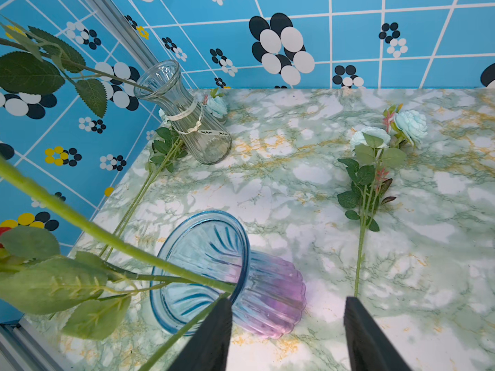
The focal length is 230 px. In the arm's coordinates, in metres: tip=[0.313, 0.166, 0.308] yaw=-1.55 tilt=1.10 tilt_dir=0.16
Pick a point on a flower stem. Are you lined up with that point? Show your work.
Flower stem: pixel (182, 332)
Going straight down, the gripper lands at: (337, 342)
Offset right in the picture ≈ -0.103 m
Offset up in the picture ≈ -0.001 m
Picture right, in the arm's axes = (cos(yaw), sin(yaw)) = (cos(-1.55), sin(-1.55)) = (0.021, -1.000)
Picture up, in the arm's axes = (-sin(yaw), cos(yaw)) = (1.000, 0.021)
Move = offset right × picture right + offset up × picture up = -0.103 × (0.021, -1.000) + (-0.001) × (1.000, 0.021) = (-0.003, 0.103) m
Goal = tip + move = (0.313, 0.166) + (-0.003, 0.103) = (0.310, 0.269) m
Distance to move = √((-0.003)² + 0.103²) = 0.103 m
Lined up (within 0.02 m)? 0.103 ≥ 0.02, so no
